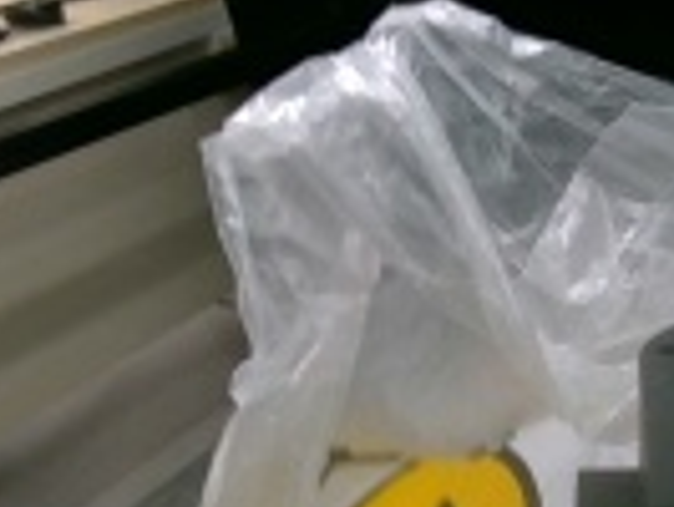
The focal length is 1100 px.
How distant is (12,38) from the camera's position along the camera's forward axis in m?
1.745

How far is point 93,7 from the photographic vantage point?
1.883 m

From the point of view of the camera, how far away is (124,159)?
184.5 cm

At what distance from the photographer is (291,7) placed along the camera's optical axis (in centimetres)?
153.8

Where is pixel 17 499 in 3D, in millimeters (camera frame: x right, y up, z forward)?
(-519, -422, 2025)

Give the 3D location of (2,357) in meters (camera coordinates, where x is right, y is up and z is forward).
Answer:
(-0.457, -0.154, 1.728)

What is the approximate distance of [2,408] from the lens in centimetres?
173.5

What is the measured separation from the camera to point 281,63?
152.3cm

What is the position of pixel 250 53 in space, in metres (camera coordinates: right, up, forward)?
(-0.096, 0.249, 1.476)

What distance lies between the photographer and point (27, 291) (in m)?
1.749

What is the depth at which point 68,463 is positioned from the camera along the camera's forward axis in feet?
6.879

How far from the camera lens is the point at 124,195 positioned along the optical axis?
1852 millimetres
